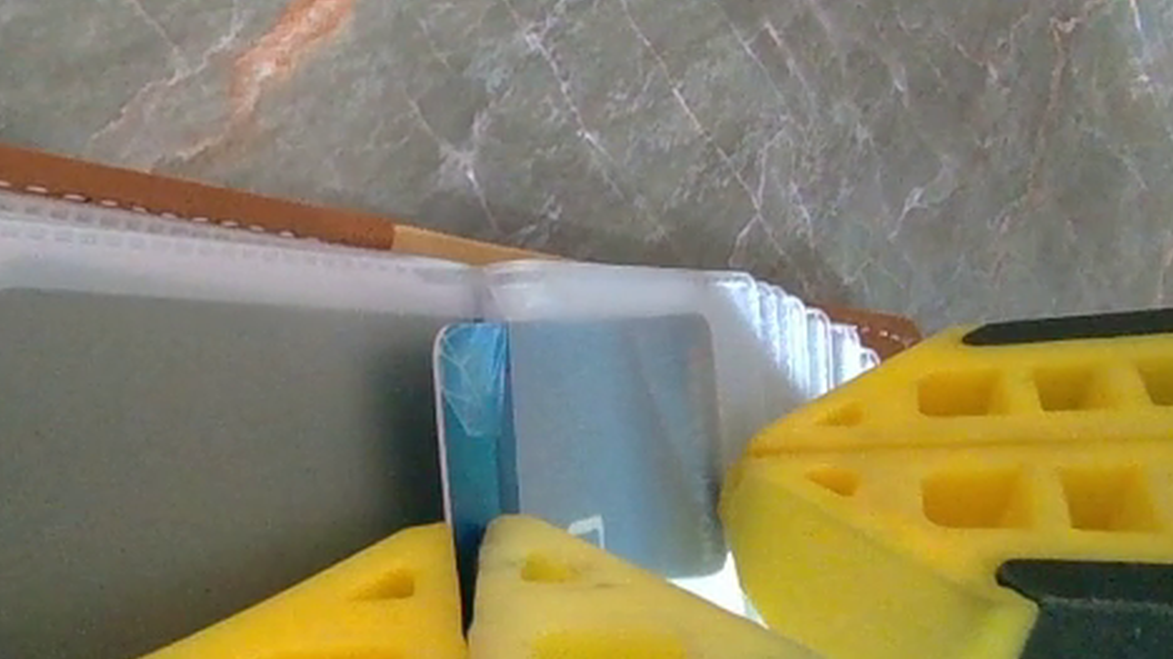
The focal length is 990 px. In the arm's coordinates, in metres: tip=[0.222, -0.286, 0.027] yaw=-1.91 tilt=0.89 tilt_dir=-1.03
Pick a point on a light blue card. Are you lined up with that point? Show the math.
Light blue card: pixel (479, 447)
Going straight down, the gripper lands at: (388, 553)
Error right in the image ≈ -0.001 m
Error up in the image ≈ 0.011 m
Image right, in the arm's axes = (cos(yaw), sin(yaw)) = (cos(-1.91), sin(-1.91)) = (-0.333, -0.943)
Image up, in the arm's axes = (-sin(yaw), cos(yaw)) = (0.943, -0.333)
Move = error right × image right + error up × image up = -0.001 × (-0.333, -0.943) + 0.011 × (0.943, -0.333) = (0.011, -0.003) m
New position = tip + move = (0.222, -0.286) + (0.011, -0.003) = (0.233, -0.289) m
Length of the move = √(0.011² + (-0.003)²) = 0.011 m
Lined up (within 0.02 m)? 0.011 < 0.02, so yes
